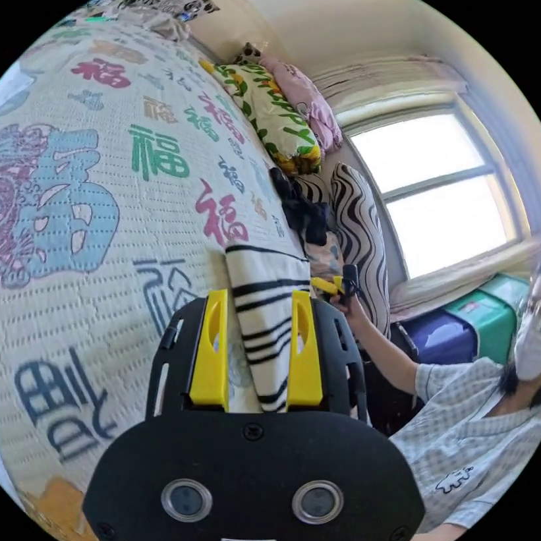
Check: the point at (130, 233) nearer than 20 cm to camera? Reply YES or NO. YES
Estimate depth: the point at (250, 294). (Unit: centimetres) 23.0 cm
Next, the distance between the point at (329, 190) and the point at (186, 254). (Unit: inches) 45.1 in
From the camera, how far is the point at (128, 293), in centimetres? 12.2 cm
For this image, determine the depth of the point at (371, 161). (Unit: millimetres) 1369 mm
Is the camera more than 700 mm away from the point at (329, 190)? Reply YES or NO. YES
